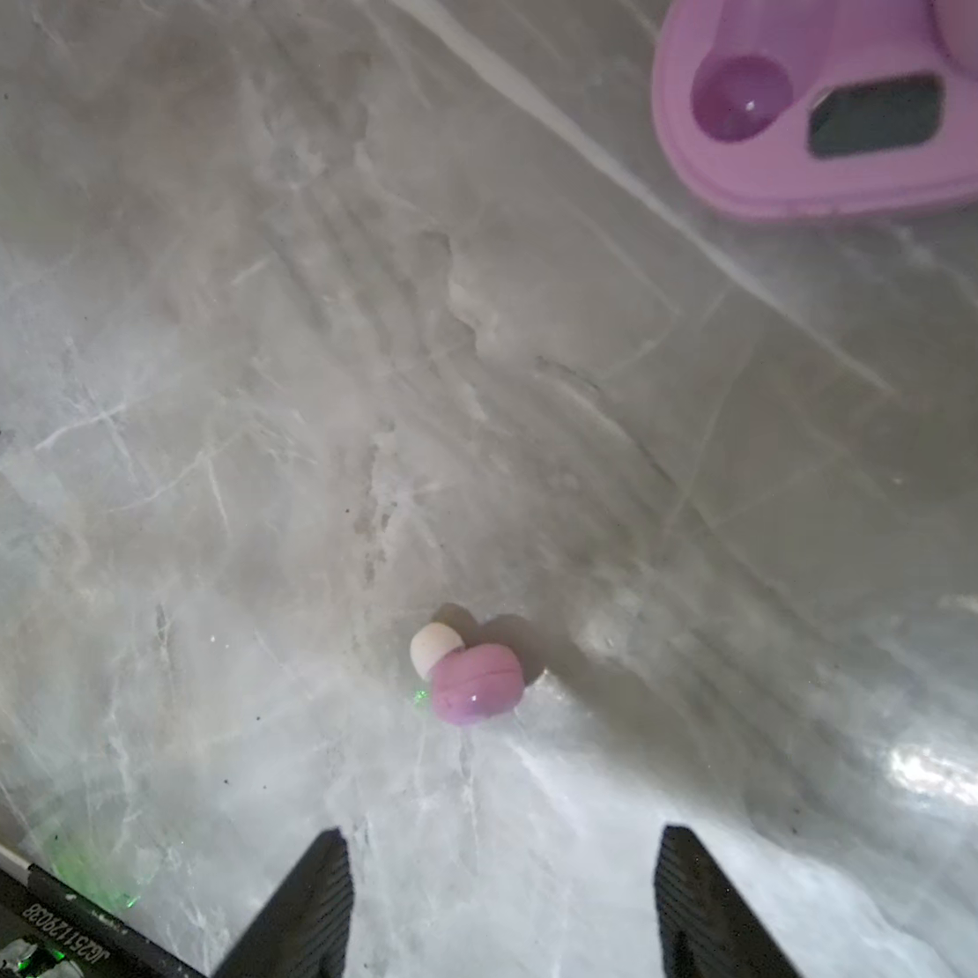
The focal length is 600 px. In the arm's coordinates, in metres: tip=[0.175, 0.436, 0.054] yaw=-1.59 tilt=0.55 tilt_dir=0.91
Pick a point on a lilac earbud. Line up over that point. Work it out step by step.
Lilac earbud: pixel (475, 677)
Going straight down, the gripper lands at: (572, 740)
Gap right in the picture ≈ -0.017 m
Gap up in the picture ≈ 0.016 m
Picture right, in the arm's axes = (cos(yaw), sin(yaw)) = (cos(-1.59), sin(-1.59)) = (-0.019, -1.000)
Picture up, in the arm's axes = (-sin(yaw), cos(yaw)) = (1.000, -0.019)
Move = gap right × picture right + gap up × picture up = -0.017 × (-0.019, -1.000) + 0.016 × (1.000, -0.019) = (0.016, 0.017) m
New position = tip + move = (0.175, 0.436) + (0.016, 0.017) = (0.191, 0.453) m
Length of the move = √(0.016² + 0.017²) = 0.023 m
Already lined up (within 0.02 m)? 0.023 ≥ 0.02, so no
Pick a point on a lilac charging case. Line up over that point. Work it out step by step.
Lilac charging case: pixel (822, 112)
Going straight down, the gripper lands at: (572, 740)
Gap right in the picture ≈ 0.041 m
Gap up in the picture ≈ 0.106 m
Picture right, in the arm's axes = (cos(yaw), sin(yaw)) = (cos(-1.59), sin(-1.59)) = (-0.019, -1.000)
Picture up, in the arm's axes = (-sin(yaw), cos(yaw)) = (1.000, -0.019)
Move = gap right × picture right + gap up × picture up = 0.041 × (-0.019, -1.000) + 0.106 × (1.000, -0.019) = (0.105, -0.043) m
New position = tip + move = (0.175, 0.436) + (0.105, -0.043) = (0.280, 0.393) m
Length of the move = √(0.105² + (-0.043)²) = 0.113 m
Already lined up (within 0.02 m)? 0.113 ≥ 0.02, so no
